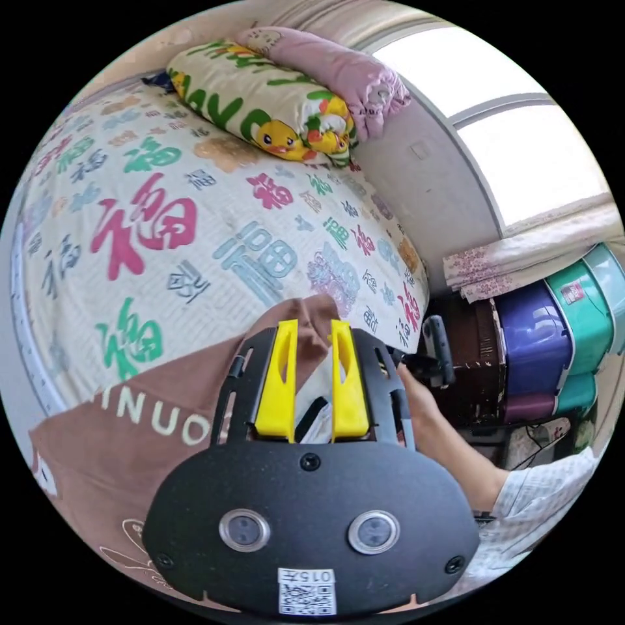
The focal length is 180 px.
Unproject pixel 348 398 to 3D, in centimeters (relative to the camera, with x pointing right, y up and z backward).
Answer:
(1.4, -3.3, -7.2)

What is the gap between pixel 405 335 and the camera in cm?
54.8

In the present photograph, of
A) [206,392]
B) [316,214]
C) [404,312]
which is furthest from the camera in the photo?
[404,312]

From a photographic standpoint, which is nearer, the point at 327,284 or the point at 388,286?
the point at 327,284

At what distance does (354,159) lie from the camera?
2.292ft

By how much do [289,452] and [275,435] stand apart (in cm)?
1.5

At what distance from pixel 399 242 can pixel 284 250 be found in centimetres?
63.6

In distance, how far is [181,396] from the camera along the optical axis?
0.595 ft

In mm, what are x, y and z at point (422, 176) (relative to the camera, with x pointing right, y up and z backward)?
(507, 675, -612)

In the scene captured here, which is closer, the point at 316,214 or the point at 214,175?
the point at 214,175

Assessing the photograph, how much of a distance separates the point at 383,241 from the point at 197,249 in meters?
0.618

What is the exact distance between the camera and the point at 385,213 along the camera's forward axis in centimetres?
74.5

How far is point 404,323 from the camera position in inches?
22.11

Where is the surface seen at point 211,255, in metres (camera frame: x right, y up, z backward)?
(-0.161, 0.098, -0.247)

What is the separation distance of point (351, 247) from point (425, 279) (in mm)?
602

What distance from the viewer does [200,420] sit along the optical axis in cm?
18.7

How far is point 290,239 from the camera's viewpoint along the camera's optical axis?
1.148 ft

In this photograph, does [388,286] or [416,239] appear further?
[416,239]

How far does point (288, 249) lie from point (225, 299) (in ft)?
0.532

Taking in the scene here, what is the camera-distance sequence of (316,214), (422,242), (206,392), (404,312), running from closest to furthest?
(206,392)
(316,214)
(404,312)
(422,242)

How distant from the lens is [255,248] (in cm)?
29.7

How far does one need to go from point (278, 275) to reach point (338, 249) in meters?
0.202

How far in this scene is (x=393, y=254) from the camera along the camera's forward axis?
2.138ft
